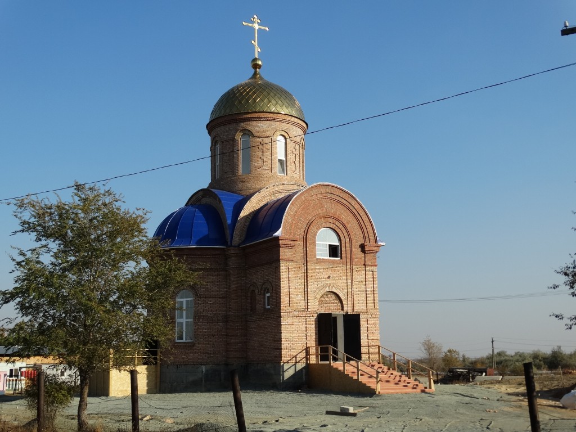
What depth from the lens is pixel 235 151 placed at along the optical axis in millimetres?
26953

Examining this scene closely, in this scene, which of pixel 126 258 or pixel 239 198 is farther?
pixel 239 198

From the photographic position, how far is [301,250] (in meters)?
22.7

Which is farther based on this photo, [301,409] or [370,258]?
[370,258]

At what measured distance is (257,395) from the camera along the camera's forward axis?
800 inches

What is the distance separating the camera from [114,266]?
15.2 meters

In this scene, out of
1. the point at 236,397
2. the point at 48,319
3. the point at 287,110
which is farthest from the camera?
the point at 287,110

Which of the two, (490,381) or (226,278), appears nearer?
(226,278)

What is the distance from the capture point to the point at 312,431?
1282 cm

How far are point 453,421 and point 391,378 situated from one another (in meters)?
6.94

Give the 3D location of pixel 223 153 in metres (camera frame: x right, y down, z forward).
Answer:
(-2.62, -2.56, 27.42)

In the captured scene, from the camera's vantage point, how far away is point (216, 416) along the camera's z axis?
16.0 metres

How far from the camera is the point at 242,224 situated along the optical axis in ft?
79.9

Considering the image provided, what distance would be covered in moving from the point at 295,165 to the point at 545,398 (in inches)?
503

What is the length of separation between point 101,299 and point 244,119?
13355mm

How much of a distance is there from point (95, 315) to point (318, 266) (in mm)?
9781

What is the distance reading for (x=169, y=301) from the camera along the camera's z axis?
16.1 metres

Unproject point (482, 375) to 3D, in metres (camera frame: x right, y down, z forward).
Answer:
(9.16, 7.49, 31.62)

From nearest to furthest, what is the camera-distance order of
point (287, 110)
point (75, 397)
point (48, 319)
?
point (48, 319) < point (75, 397) < point (287, 110)

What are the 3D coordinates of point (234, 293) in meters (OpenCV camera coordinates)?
(-1.89, 2.74, 23.69)

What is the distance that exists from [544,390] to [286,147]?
13190mm

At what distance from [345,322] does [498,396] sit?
573 cm

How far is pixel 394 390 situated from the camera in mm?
19750
